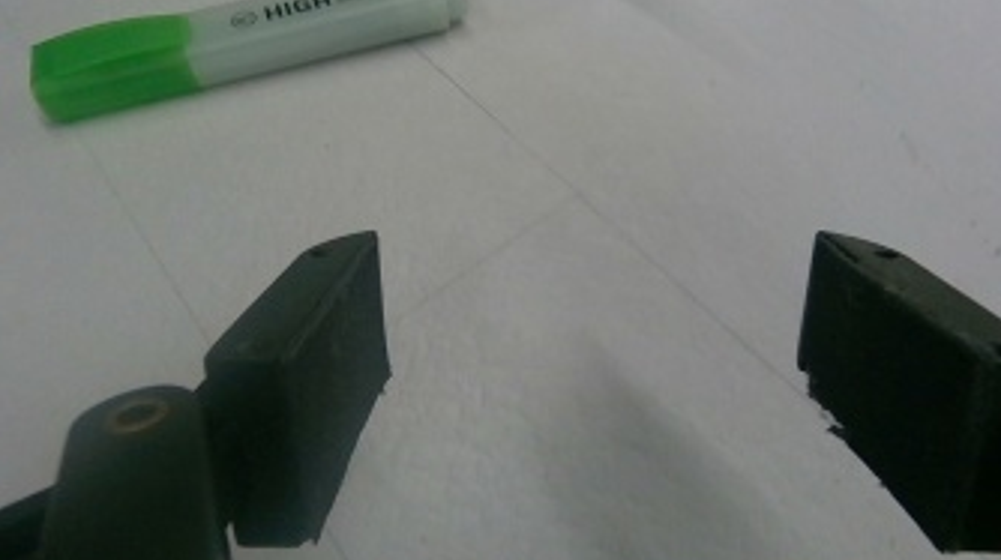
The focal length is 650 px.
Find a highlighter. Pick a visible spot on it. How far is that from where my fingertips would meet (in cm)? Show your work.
Where the fingertips would meet: at (586, 289), depth ≈ 11.2 cm
Highlighter: at (124, 64), depth ≈ 17.6 cm
Ahead = object depth − fingertip depth = 17.6 − 11.2 = 6.4 cm
Right of the fingertips ≈ -12.1 cm
Down from the fingertips ≈ -5.7 cm
Total distance = √(ahead² + right² + down²) = √(6.4² + (-12.1)² + (-5.7)²) = 14.8 cm
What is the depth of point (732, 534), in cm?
12.8
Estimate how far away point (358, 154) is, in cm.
17.8
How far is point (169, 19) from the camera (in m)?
0.183
